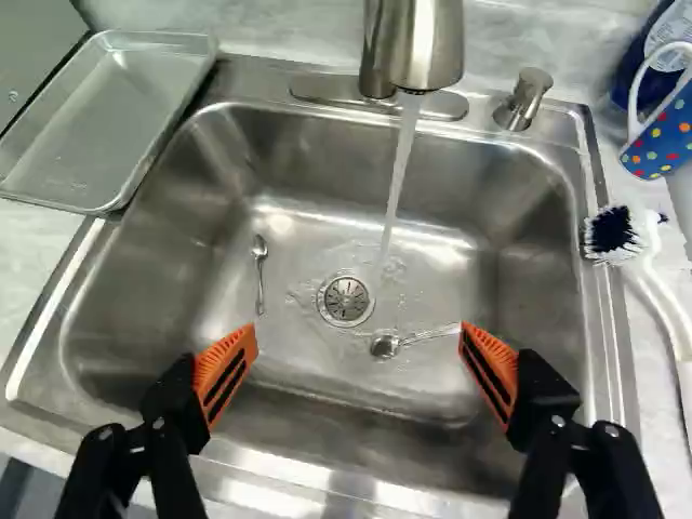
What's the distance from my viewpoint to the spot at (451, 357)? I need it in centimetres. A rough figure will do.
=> Roughly 46 centimetres
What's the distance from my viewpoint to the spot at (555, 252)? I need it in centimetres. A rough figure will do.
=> Roughly 32 centimetres
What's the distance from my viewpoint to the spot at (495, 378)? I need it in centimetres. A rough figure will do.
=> Roughly 13 centimetres
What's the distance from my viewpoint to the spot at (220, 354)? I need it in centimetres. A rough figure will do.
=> Roughly 14 centimetres
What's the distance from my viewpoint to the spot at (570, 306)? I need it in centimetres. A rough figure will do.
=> Roughly 29 centimetres
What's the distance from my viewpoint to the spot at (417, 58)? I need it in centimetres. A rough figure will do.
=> Roughly 14 centimetres
